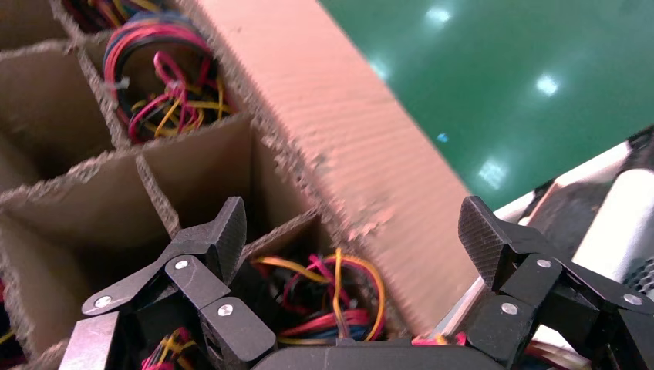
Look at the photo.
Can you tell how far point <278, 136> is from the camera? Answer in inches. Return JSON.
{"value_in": 8.2}

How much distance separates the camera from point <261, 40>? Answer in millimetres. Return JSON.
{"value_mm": 244}

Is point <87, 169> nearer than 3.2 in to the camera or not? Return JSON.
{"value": false}

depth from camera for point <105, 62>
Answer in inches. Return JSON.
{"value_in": 8.1}

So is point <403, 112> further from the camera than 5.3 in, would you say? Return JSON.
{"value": true}

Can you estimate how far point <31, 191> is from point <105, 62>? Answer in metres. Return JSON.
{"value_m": 0.087}

